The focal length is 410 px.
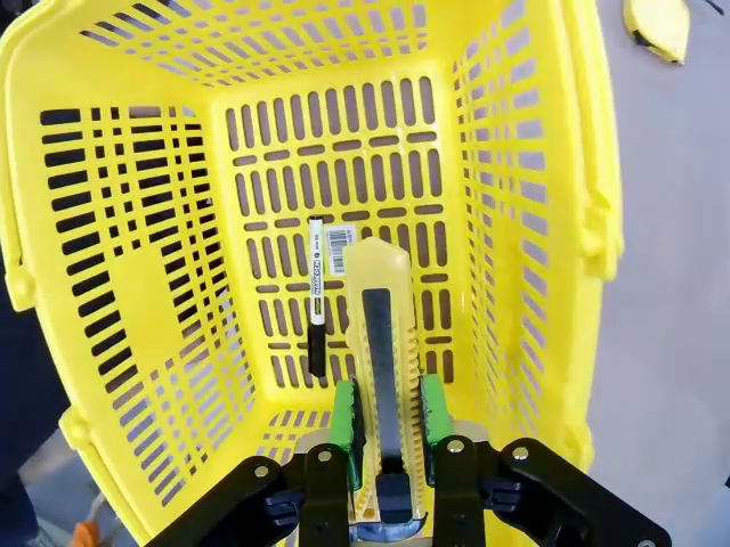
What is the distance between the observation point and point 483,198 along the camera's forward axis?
0.785 feet

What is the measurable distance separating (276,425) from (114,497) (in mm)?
173

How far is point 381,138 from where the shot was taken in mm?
299

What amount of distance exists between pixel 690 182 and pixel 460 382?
0.278m

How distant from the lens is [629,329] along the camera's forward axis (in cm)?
32.5

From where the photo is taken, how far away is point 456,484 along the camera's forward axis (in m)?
0.094

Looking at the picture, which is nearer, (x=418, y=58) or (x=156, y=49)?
(x=156, y=49)

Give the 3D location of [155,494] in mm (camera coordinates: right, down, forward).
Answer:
(-149, 142, 235)

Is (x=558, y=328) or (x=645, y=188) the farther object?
(x=645, y=188)

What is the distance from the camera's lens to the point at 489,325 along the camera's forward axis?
264mm

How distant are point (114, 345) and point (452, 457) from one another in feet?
0.697

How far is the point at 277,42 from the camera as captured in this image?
0.222 m

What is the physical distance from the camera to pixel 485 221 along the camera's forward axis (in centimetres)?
24.2

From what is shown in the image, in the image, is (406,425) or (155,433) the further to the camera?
(155,433)

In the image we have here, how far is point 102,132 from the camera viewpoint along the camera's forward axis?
0.201 meters

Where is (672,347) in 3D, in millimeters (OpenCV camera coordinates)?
(295, 55, 323)

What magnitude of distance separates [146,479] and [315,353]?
0.176 meters
